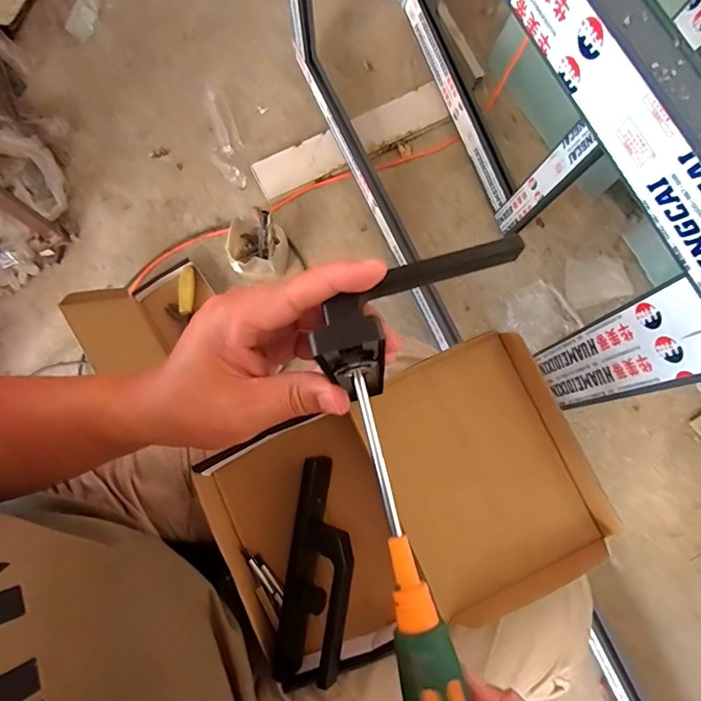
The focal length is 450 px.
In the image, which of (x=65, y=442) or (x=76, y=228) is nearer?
(x=65, y=442)

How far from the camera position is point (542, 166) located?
0.829 metres

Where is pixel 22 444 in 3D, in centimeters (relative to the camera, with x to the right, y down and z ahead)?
(-22.6, 6.5, 30.9)

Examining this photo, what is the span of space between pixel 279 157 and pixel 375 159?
22.3 centimetres

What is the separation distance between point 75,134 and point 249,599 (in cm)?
115.4

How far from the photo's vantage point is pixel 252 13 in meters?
1.125

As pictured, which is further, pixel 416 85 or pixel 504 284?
pixel 416 85

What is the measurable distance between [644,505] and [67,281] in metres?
1.289

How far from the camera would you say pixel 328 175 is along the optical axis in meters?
1.031

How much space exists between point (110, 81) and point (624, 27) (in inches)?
49.80

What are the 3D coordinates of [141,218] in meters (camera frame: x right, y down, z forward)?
(-0.476, -0.303, 1.022)

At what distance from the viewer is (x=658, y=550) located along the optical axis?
85.5 cm

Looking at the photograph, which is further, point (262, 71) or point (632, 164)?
point (262, 71)

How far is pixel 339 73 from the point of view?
106.6cm

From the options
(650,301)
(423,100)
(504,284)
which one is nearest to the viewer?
(650,301)

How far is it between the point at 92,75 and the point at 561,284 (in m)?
1.257

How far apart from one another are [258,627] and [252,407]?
0.245 meters

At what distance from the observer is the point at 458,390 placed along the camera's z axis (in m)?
0.385

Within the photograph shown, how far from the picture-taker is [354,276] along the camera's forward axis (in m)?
0.224

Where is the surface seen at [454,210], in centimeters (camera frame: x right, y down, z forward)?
(23.6, -31.8, 102.0)

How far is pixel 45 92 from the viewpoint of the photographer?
3.627 ft

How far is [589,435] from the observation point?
851mm

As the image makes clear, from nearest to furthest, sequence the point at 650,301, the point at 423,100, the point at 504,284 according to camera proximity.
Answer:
the point at 650,301
the point at 504,284
the point at 423,100
